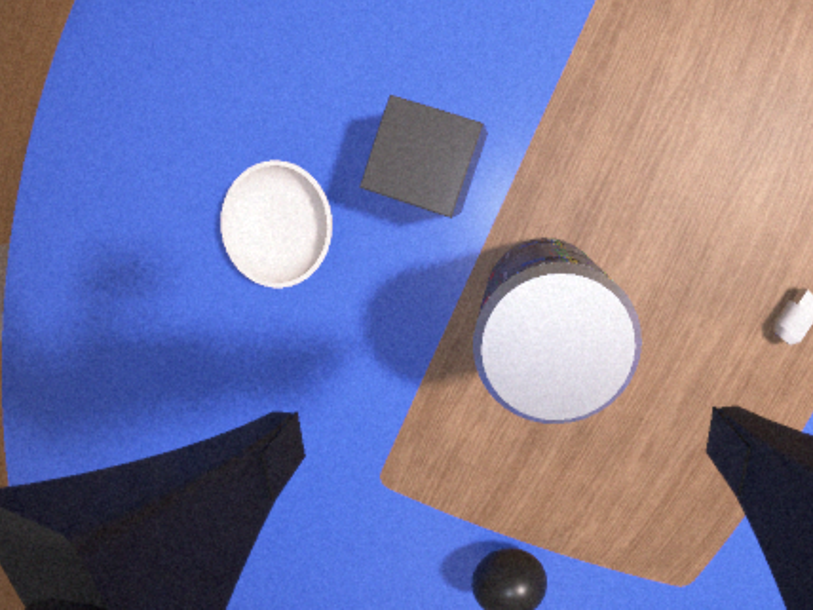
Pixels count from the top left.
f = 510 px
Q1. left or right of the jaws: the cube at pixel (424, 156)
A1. left

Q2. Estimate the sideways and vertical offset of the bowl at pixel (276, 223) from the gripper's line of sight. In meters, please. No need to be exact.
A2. left by 0.15, up by 0.03

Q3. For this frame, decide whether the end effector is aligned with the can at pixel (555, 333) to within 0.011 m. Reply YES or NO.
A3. NO

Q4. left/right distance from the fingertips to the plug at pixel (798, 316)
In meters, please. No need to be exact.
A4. right by 0.20

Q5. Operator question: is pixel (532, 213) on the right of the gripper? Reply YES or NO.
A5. YES

